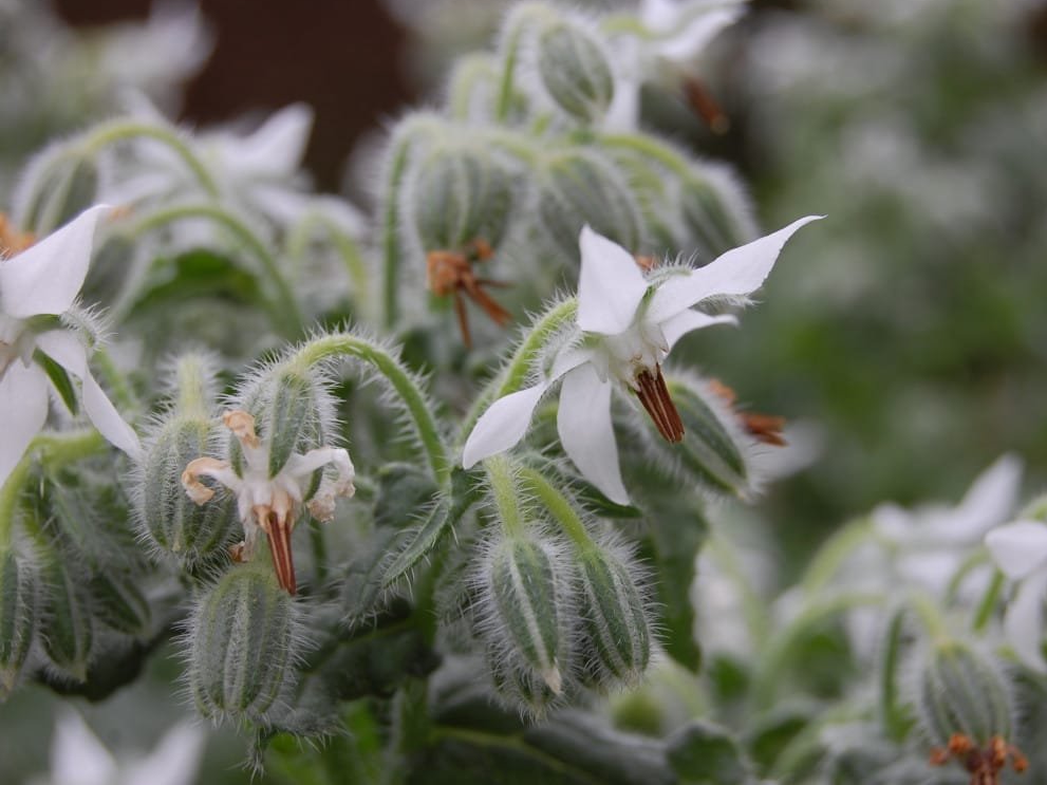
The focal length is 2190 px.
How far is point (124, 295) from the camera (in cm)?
16.3
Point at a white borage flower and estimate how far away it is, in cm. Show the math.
Pixel: (622, 350)
Edge pixels: (463, 467), (818, 216)
Apparent span = sqrt((818 - 463)^2 + (467 - 216)^2) = 435 px
Real span ≈ 2.8 cm
Distance from the camera = focal length * real span / apparent span = 2190 * 2.8 / 435 = 14.1 cm
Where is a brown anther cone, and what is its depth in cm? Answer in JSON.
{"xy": [280, 549], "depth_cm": 13.5}
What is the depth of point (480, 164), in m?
0.157
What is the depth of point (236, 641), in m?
0.137
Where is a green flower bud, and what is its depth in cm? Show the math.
Pixel: (525, 615)
Edge pixels: (520, 537), (531, 708)
Apparent span = sqrt((531 - 520)^2 + (708 - 537)^2) = 171 px
Real span ≈ 1.1 cm
Distance from the camera = focal length * real span / apparent span = 2190 * 1.1 / 171 = 14.1 cm
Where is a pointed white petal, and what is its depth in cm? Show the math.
Pixel: (723, 274)
Edge pixels: (647, 315), (822, 219)
Apparent span = sqrt((822 - 647)^2 + (315 - 219)^2) = 200 px
Real span ≈ 1.3 cm
Distance from the camera = focal length * real span / apparent span = 2190 * 1.3 / 200 = 14.2 cm
